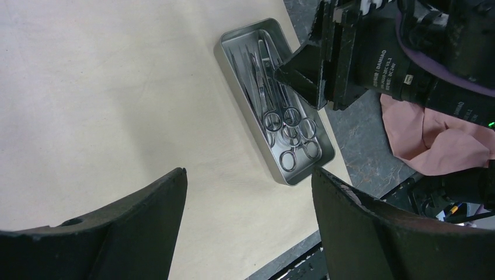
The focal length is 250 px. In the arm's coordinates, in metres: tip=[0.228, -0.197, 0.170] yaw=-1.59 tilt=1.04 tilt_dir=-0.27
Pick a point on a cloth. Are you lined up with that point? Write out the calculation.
Cloth: pixel (442, 145)
Where the gripper would land if it went straight down: (198, 170)
Error right in the image ≈ 0.401 m
Error up in the image ≈ 0.036 m
Image right, in the arm's axes = (cos(yaw), sin(yaw)) = (cos(-1.59), sin(-1.59)) = (-0.019, -1.000)
Image up, in the arm's axes = (-sin(yaw), cos(yaw)) = (1.000, -0.019)
Move = error right × image right + error up × image up = 0.401 × (-0.019, -1.000) + 0.036 × (1.000, -0.019) = (0.028, -0.402) m
Target = tip + move = (0.228, -0.197) + (0.028, -0.402) = (0.256, -0.599) m
Length of the move = √(0.028² + (-0.402)²) = 0.403 m
Lined up (within 0.02 m)? 0.403 ≥ 0.02, so no
